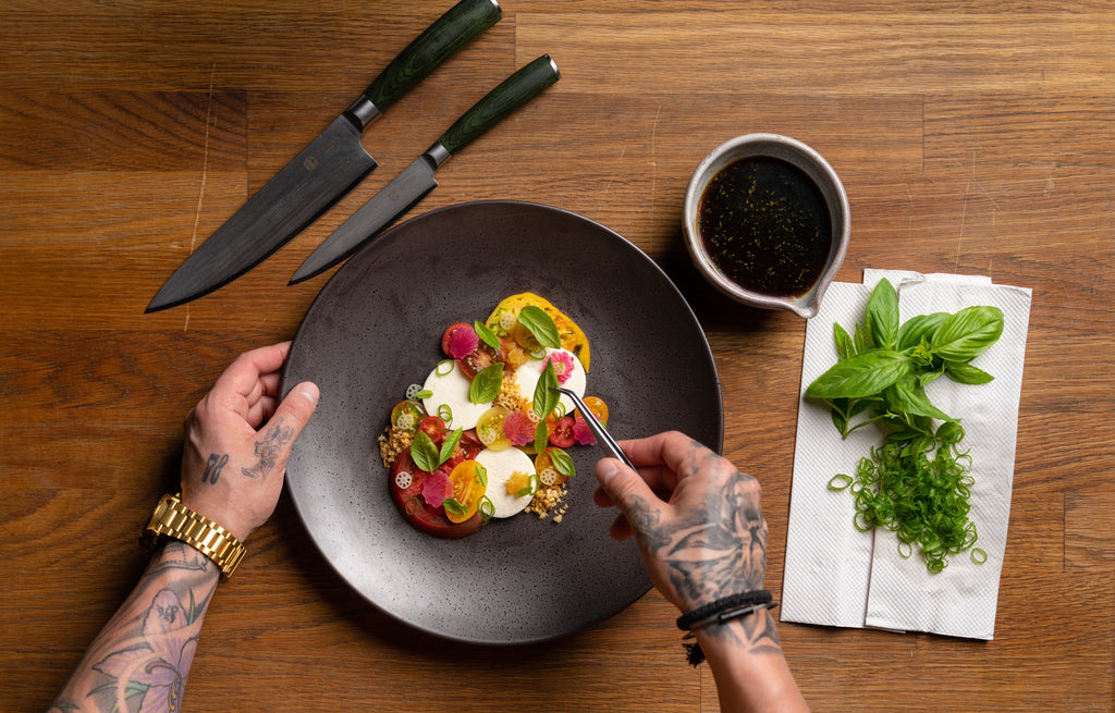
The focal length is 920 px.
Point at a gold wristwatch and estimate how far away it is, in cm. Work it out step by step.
Position in the image: (192, 533)
Edges: (150, 515), (243, 557)
Span in pixels = √((243 - 150)² + (557 - 515)²) = 102 px
Actual span ≈ 6.5 cm
Distance from the camera = focal length × actual span / span in pixels = 920 × 6.5 / 102 = 58.6 cm
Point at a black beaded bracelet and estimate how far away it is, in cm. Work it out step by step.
Position in the image: (721, 617)
Edges: (682, 644), (767, 590)
Span in pixels = √((767 - 682)² + (644 - 590)²) = 101 px
Actual span ≈ 5.8 cm
Distance from the camera = focal length × actual span / span in pixels = 920 × 5.8 / 101 = 52.8 cm
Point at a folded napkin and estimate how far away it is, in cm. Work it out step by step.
Position in the image: (874, 557)
Edges: (868, 624), (951, 277)
Span in pixels = √((951 - 868)² + (624 - 277)²) = 357 px
Actual span ≈ 25.5 cm
Distance from the camera = focal length × actual span / span in pixels = 920 × 25.5 / 357 = 65.7 cm
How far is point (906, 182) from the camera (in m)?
0.666
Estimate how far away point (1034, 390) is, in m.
0.670
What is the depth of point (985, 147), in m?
0.669
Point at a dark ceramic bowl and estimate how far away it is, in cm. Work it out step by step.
Position in the image: (404, 348)
Edges: (424, 629), (551, 208)
Span in pixels = √((551 - 424)² + (629 - 208)²) = 440 px
Actual span ≈ 30.5 cm
Distance from the camera = focal length × actual span / span in pixels = 920 × 30.5 / 440 = 63.8 cm
